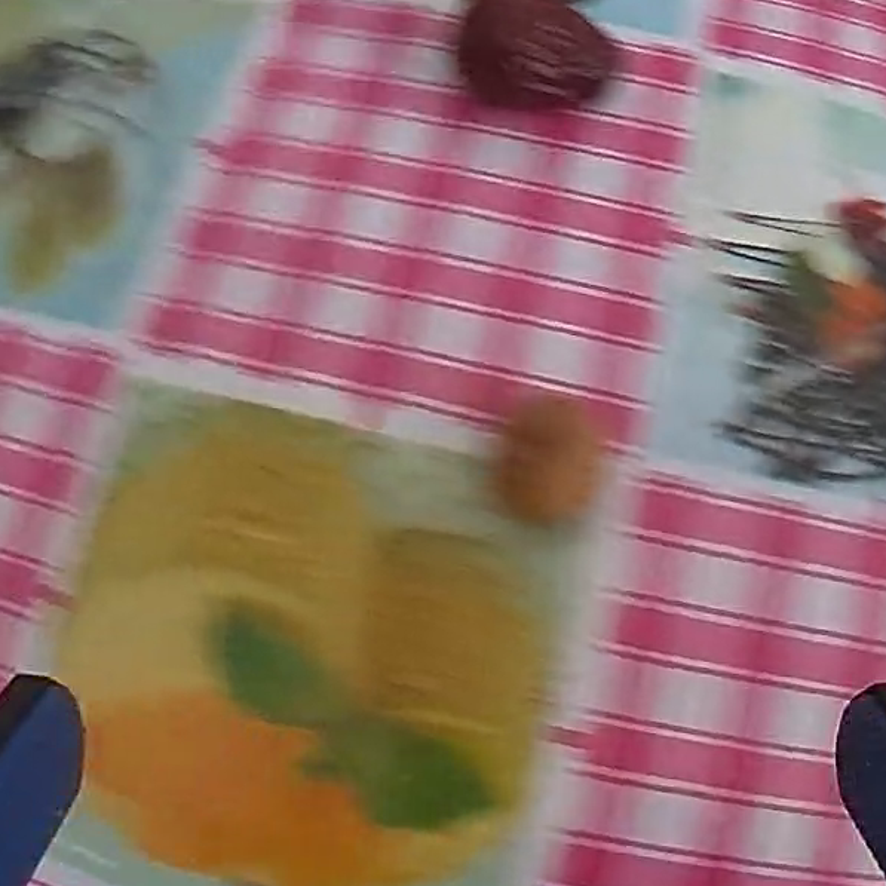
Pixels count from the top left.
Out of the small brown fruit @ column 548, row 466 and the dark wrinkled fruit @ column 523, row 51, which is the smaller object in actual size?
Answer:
the small brown fruit
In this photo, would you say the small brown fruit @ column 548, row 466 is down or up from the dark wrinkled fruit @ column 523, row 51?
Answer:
down
